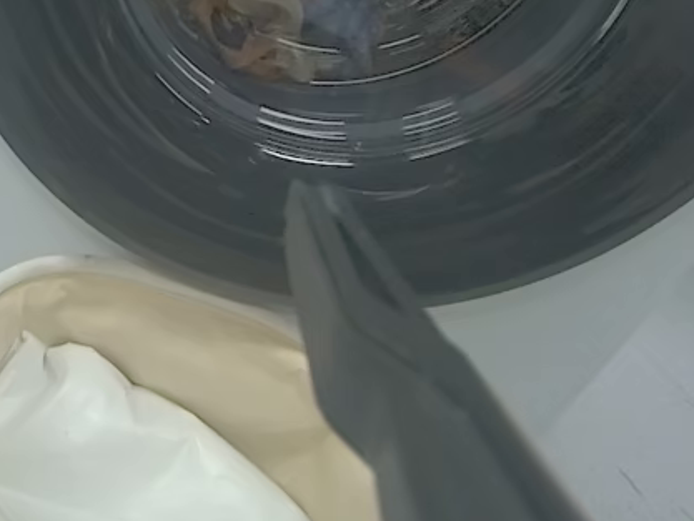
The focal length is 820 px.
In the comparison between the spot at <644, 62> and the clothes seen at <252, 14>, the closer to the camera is the spot at <644, 62>.
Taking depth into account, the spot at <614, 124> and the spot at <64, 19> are 32.7 centimeters apart.
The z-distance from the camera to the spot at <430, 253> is 55.5 centimeters.
